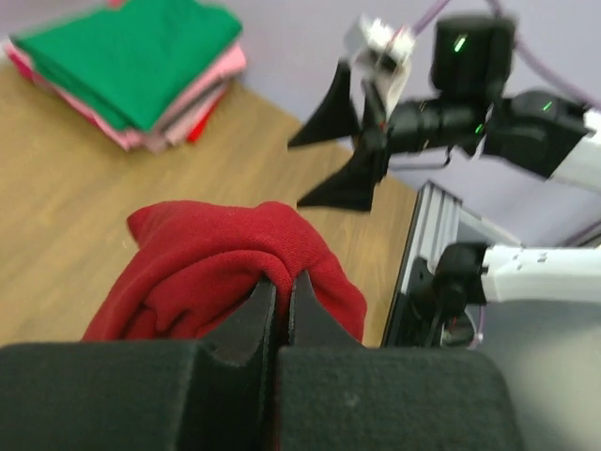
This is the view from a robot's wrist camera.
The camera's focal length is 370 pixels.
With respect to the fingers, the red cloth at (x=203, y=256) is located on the left.
